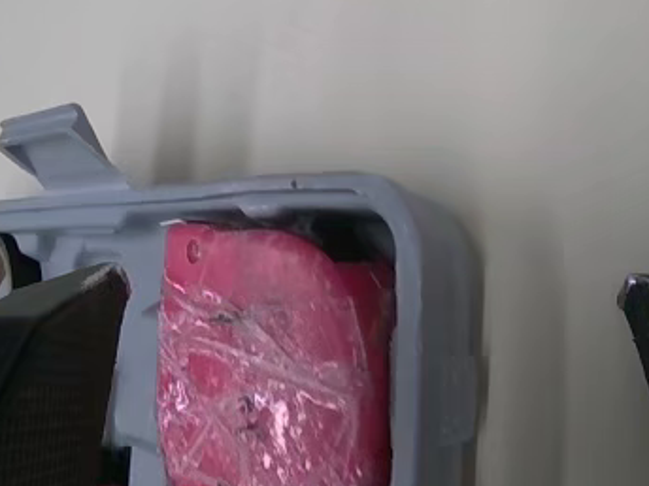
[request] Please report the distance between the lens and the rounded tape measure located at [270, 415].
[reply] 0.116 m
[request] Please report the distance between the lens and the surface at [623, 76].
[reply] 0.102 m
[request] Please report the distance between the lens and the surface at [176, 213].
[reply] 0.143 m
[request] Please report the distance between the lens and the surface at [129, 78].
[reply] 0.192 m
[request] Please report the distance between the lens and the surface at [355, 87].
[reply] 0.137 m
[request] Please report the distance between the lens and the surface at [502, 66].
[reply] 0.115 m
